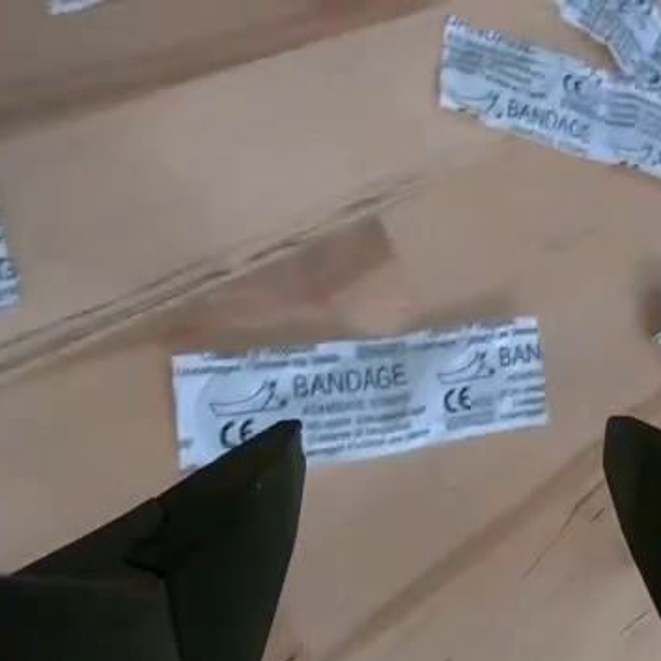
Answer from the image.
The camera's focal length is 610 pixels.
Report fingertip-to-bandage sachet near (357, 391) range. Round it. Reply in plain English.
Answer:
Straight-line range from the fingertips to the bandage sachet near (357, 391): 0.04 m.
